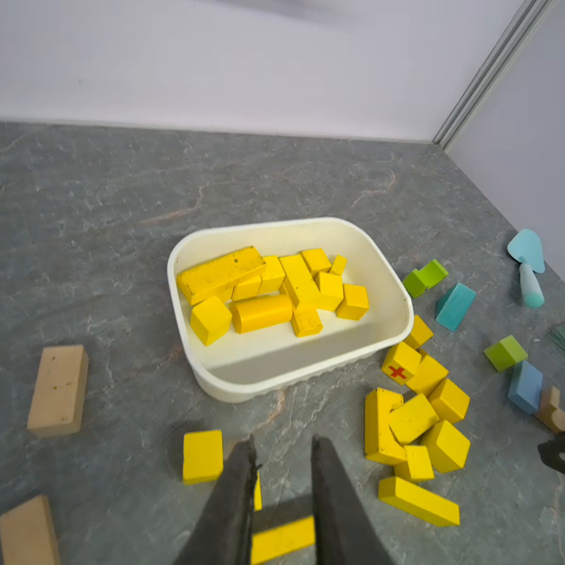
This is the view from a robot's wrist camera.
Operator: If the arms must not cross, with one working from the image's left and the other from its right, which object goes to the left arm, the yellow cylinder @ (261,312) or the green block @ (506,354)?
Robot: The yellow cylinder
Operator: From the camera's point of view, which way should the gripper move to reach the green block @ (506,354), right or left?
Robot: Right
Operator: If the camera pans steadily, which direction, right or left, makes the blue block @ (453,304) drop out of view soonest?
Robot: Left
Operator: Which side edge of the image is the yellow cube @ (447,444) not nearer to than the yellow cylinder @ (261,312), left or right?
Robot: Left
